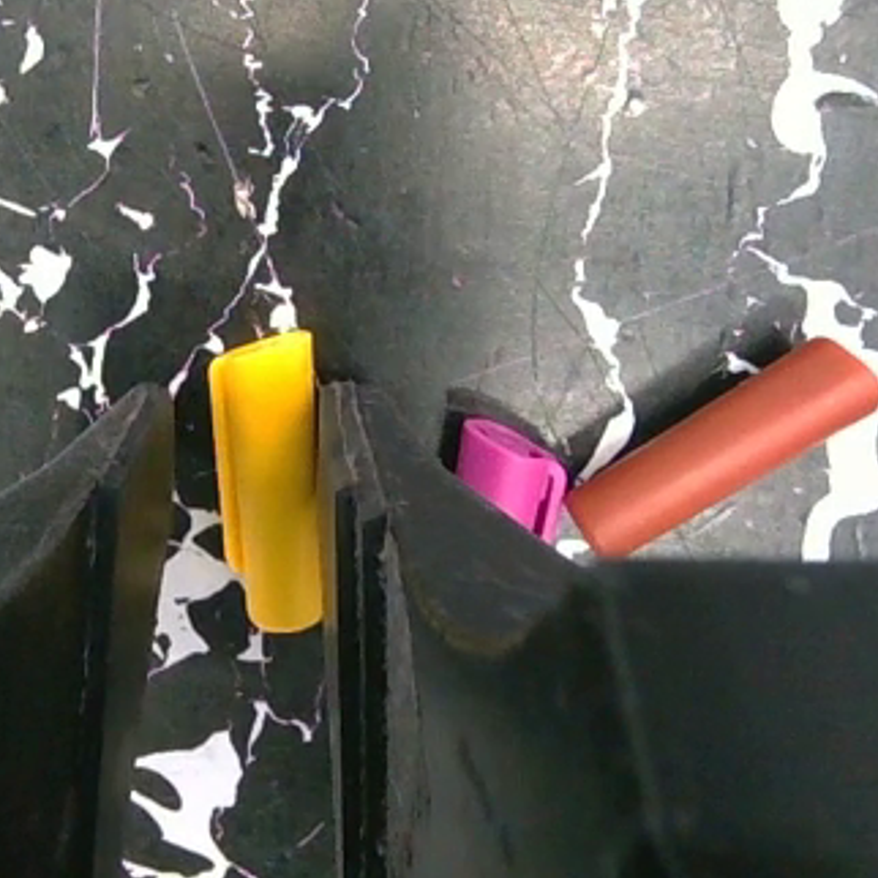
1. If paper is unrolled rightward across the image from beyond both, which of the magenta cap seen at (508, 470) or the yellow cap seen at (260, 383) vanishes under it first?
The yellow cap
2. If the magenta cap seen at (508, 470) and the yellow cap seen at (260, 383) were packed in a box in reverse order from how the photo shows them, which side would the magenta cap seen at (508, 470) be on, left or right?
Left
